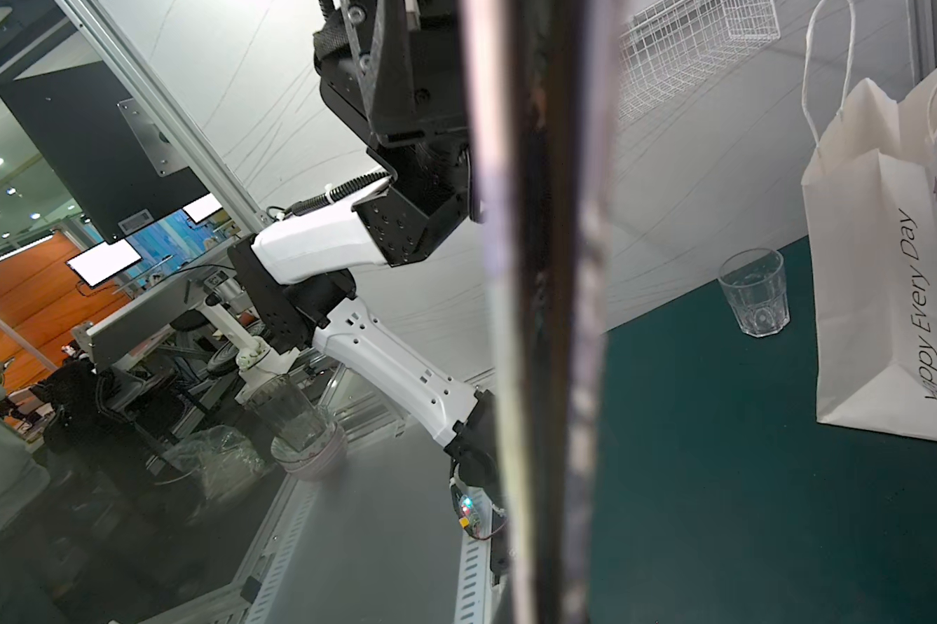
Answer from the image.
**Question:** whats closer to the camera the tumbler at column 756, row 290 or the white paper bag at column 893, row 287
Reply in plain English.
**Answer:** In the depth comparison of the tumbler at column 756, row 290 and the white paper bag at column 893, row 287, the closer one is the white paper bag.

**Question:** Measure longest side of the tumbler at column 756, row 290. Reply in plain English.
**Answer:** In the real world, the longest dimension of the tumbler at column 756, row 290 is about 12.1 cm.

